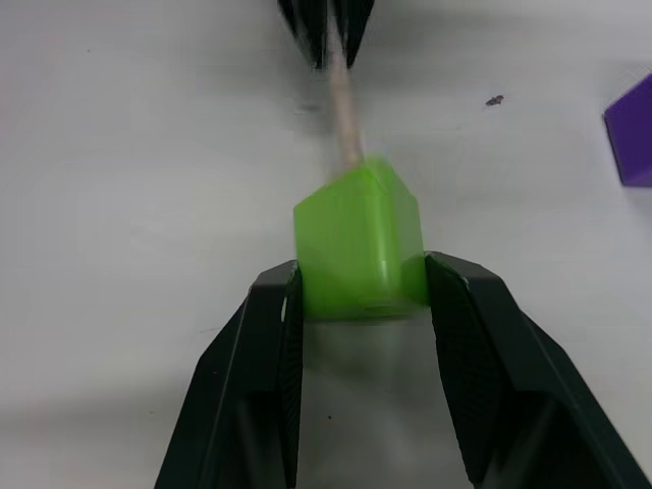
Please give distance of the small lime green plastic cube located at [360, 247] from pixel [337, 272]. Give it in centimetres. Tell me briefly. Answer: My estimate is 0.8 cm.
Work out how far the small lime green plastic cube located at [360, 247] is from the camera's viewpoint. Give it in centimetres. Tell me briefly. Answer: It's about 7.7 cm away.
What's the range from the camera to pixel [167, 391] in centimetres? Tell me briefly. Answer: Around 8.9 cm.
Pixel [310, 290] is how far from the camera in centimetres? Tell me briefly. Answer: I'd say 8.8 cm.
Is it more than 4 cm from the camera to pixel [371, 436]? Return a boolean. Answer: True
Camera-wise, pixel [586, 160] or pixel [362, 249], which is closer? Tell me briefly. Answer: Pixel [362, 249] is closer.
Is pixel [337, 272] at less than 20 cm from the camera? Return a boolean. Answer: True
what depth is pixel [126, 405] at
Give it in centimetres. Tell me briefly. Answer: Looks like 8.8 cm.
